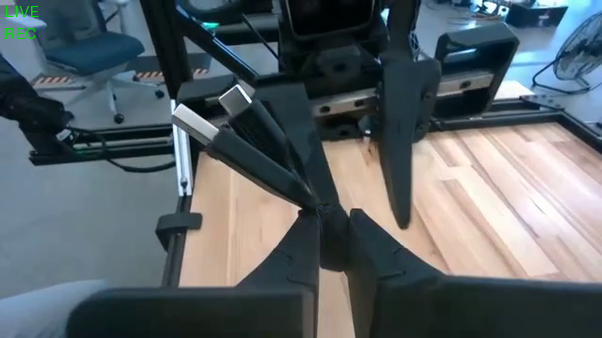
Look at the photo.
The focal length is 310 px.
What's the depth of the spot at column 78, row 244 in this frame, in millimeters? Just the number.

1348

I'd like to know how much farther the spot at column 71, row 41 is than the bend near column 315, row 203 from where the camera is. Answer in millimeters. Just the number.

2020

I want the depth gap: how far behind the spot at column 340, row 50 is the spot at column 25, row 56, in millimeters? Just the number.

1997

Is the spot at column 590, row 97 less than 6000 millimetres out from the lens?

Yep

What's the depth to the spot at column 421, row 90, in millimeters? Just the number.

154

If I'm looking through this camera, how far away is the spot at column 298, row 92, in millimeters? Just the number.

153

